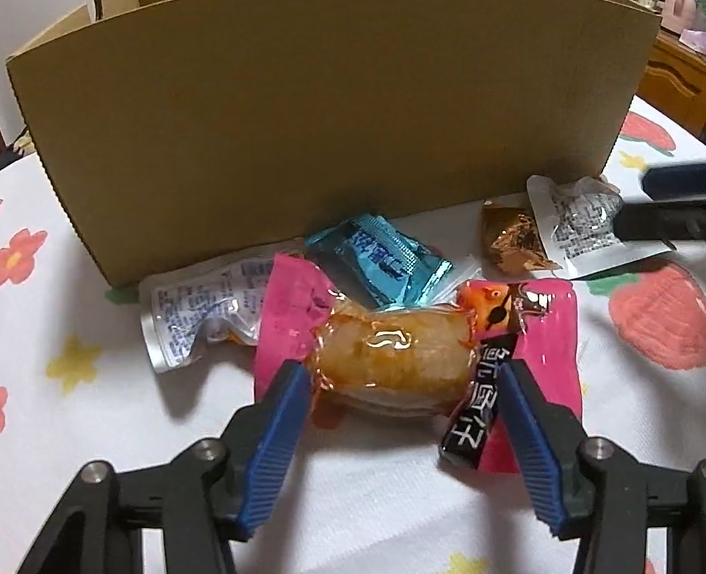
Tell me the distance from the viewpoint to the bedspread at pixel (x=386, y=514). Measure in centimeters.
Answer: approx. 11.9 cm
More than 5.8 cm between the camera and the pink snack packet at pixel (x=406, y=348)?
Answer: yes
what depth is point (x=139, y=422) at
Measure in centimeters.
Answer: approx. 13.8 cm
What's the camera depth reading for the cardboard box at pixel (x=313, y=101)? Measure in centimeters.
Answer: approx. 13.9 cm
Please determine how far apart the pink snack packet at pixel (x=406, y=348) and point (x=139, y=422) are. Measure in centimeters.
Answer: approx. 10.7 cm
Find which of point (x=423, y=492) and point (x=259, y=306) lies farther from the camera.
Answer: point (x=259, y=306)
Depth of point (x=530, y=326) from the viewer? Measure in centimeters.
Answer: approx. 12.5 cm
